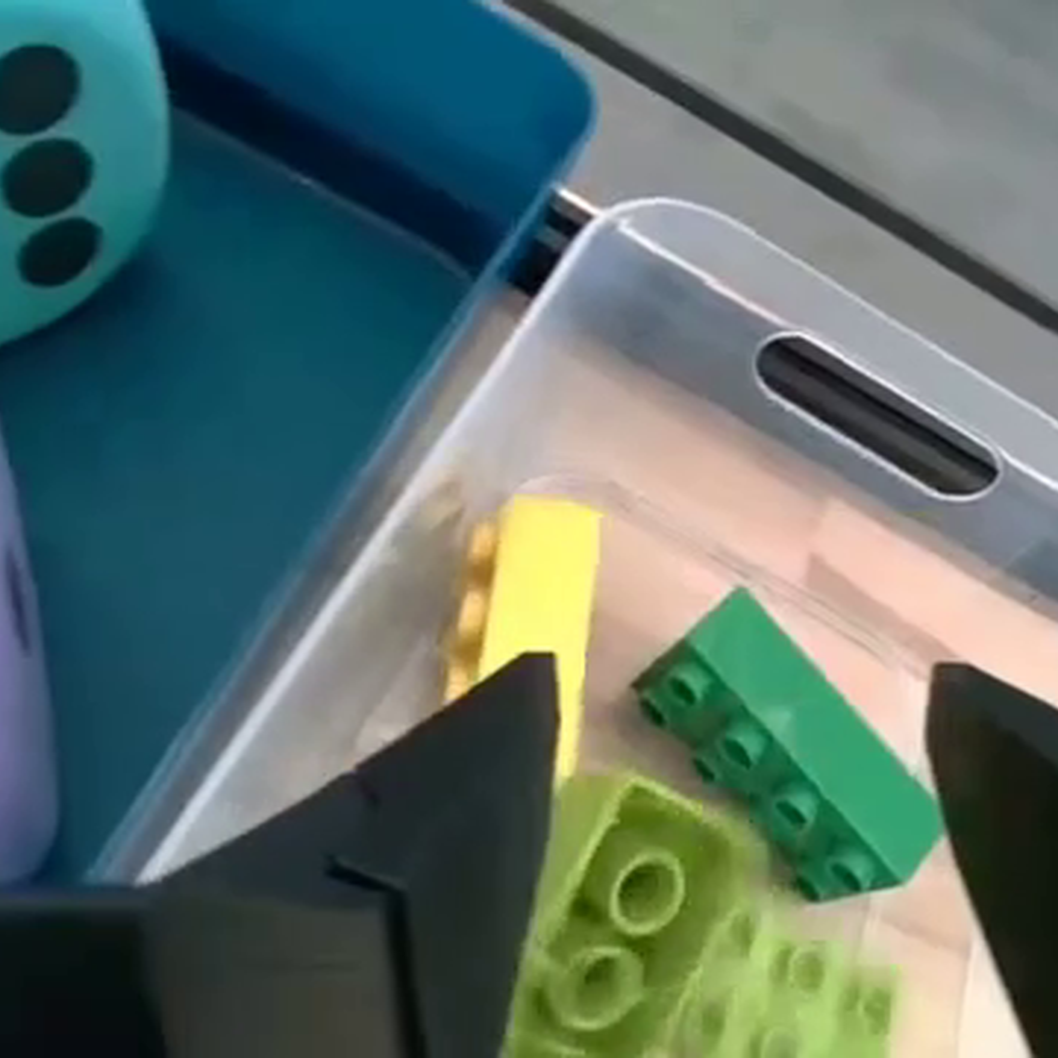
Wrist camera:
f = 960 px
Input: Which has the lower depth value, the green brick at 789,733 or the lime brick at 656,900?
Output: The lime brick.
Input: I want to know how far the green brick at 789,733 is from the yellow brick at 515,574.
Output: 0.062 m.
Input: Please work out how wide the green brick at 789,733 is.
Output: 0.031 m.
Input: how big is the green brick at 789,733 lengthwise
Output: 0.064 m.
